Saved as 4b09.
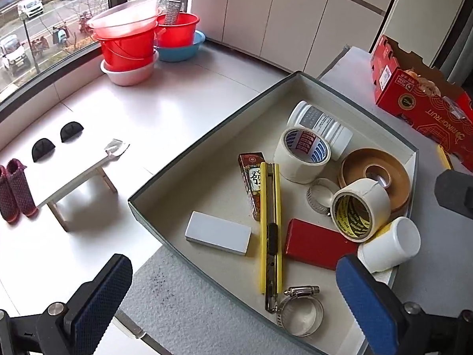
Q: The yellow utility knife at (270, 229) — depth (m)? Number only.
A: 0.189
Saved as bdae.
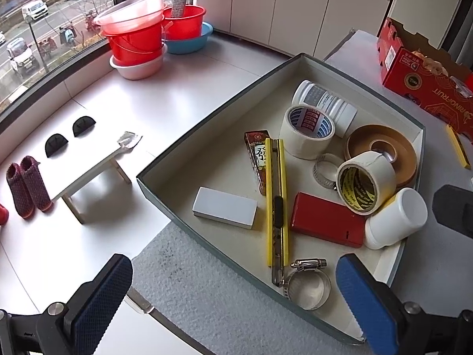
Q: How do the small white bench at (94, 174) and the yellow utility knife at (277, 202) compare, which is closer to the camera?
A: yellow utility knife
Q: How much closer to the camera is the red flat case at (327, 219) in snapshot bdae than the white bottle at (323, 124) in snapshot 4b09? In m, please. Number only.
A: 0.044
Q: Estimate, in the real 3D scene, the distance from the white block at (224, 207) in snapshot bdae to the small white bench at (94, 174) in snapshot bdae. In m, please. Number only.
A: 0.632
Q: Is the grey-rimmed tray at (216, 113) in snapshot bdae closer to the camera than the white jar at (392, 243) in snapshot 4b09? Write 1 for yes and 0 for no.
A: 0
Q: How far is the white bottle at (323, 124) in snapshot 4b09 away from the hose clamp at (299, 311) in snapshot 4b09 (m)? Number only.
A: 0.180
